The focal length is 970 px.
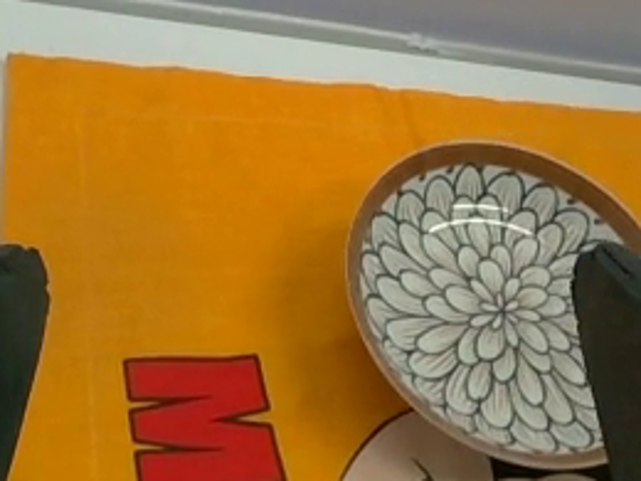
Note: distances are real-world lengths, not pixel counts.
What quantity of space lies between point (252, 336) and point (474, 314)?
0.131 m

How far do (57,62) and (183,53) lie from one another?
93 mm

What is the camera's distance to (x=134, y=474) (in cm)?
47.6

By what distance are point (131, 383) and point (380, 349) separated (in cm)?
13.1

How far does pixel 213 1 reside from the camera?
75.3 cm

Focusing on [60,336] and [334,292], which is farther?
[334,292]

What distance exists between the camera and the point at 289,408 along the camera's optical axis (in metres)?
0.526

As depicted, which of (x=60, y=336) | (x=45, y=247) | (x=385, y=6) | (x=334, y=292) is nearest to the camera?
(x=60, y=336)

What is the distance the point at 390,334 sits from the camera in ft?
1.789

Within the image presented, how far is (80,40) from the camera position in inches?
26.37

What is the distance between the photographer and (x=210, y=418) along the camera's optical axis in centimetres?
50.8

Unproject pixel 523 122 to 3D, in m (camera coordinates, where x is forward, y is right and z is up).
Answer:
(0.755, 0.161, 0.094)

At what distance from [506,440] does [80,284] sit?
24.5 cm

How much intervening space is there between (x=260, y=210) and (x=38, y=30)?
21.0cm

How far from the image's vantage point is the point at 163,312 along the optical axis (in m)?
0.540

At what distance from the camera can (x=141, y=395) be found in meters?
0.504

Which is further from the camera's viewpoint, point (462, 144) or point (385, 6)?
point (385, 6)

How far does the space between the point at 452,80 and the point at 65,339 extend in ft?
1.305

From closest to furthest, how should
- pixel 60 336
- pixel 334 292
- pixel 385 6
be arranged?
pixel 60 336 → pixel 334 292 → pixel 385 6

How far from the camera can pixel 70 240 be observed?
1.812 feet

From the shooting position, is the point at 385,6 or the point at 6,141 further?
the point at 385,6

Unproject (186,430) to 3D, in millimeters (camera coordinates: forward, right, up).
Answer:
(499, -68, -95)

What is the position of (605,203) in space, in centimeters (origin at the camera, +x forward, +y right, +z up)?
(61.7, 18.3, 2.4)
